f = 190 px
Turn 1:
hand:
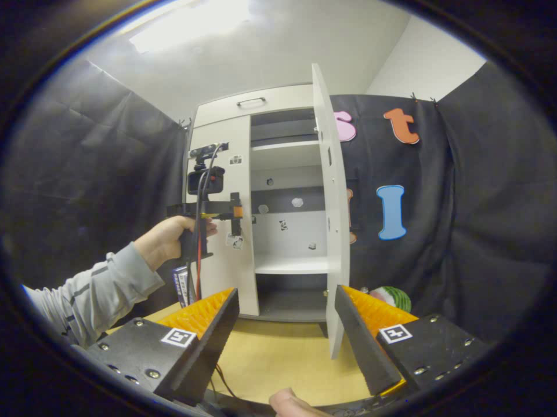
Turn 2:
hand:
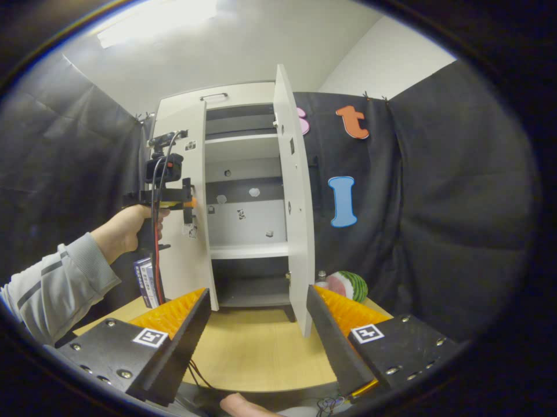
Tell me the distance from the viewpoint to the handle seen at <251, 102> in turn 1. Roughly 60.5 cm.
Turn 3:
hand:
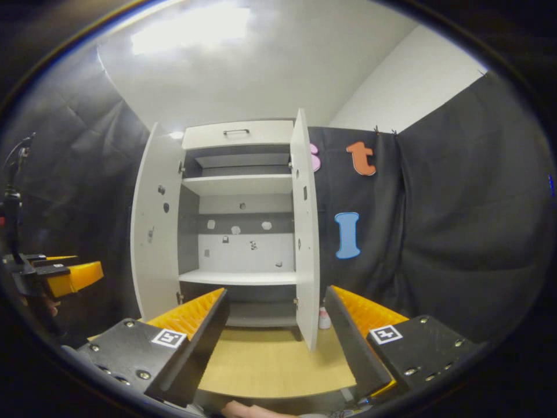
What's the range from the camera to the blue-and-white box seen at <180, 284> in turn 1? That's 54.1 cm.
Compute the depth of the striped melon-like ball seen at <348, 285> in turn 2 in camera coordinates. Approximately 69.3 cm.
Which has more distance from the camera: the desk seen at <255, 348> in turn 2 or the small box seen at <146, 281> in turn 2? The small box is farther.
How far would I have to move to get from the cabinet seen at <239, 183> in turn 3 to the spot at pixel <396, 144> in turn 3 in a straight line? Best guess: 116.8 cm.
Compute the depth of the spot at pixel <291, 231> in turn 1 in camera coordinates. Roughly 84.0 cm.
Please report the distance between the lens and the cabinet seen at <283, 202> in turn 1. Maybe 85.2 cm.
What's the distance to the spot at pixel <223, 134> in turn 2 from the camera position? I'd estimate 81.9 cm.
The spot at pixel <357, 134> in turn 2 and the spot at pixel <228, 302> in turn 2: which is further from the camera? It's the spot at pixel <357, 134> in turn 2.
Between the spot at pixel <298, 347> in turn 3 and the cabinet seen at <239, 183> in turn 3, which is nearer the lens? The spot at pixel <298, 347> in turn 3, it seems.
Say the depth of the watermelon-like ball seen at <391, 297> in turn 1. 56.5 cm.
